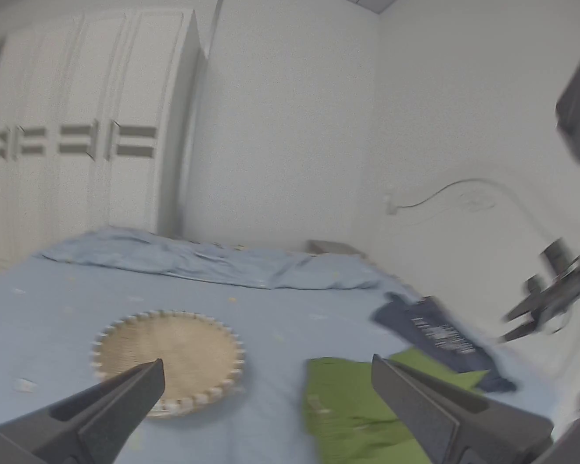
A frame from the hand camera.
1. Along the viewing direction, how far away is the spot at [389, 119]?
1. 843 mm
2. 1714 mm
2.
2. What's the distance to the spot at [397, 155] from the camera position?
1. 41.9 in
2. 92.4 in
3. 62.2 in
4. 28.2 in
3.
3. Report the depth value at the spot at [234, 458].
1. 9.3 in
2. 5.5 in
1.
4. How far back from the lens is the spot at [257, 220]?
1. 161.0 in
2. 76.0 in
2.
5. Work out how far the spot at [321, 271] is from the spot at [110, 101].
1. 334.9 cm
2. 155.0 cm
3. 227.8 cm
2.
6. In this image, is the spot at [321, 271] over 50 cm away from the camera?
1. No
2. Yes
2.
